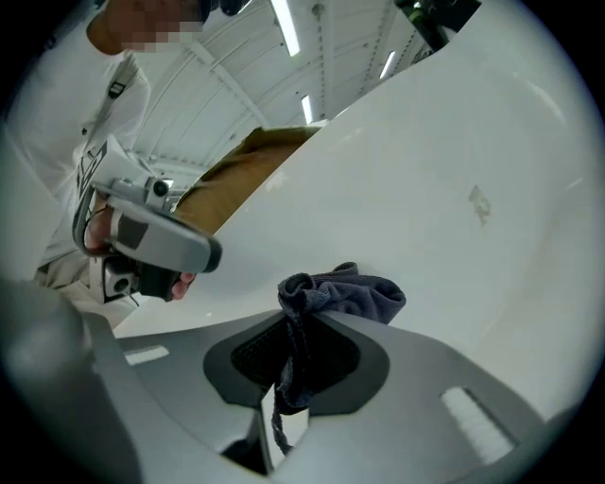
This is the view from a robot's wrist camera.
distance camera the spot at pixel 328,237
Use millimetres. A rough figure will do. Number only.

177

Could you work out the distance between the spot at pixel 344,166 and the cloth seen at 345,293 (millimetres)? A rough figure will do. Number only.

149

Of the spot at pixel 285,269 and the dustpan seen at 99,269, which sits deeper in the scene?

Not in view

Give me the range from the camera to the spot at pixel 205,157. Use millimetres. A rough figure will do. Number only.

2532

